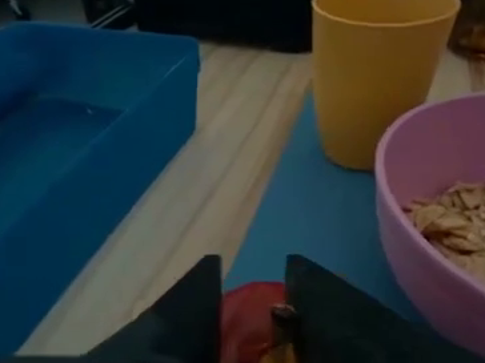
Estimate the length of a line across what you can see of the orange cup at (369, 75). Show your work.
True size ≈ 6.8 cm
Edge pixels: (313, 75), (433, 75)
Size in pixels = 433 - 313 = 120 px
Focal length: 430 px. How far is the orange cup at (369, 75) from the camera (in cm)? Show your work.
Depth = focal length × true size / size in pixels = 430 × 6.8 / 120 = 24.4 cm
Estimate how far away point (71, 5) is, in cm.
341.8
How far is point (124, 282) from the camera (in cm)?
23.9
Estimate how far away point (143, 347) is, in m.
0.061
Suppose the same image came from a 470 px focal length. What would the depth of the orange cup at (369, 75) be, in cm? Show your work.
Depth = focal length × true size / size in pixels = 470 × 6.8 / 120 = 26.6 cm
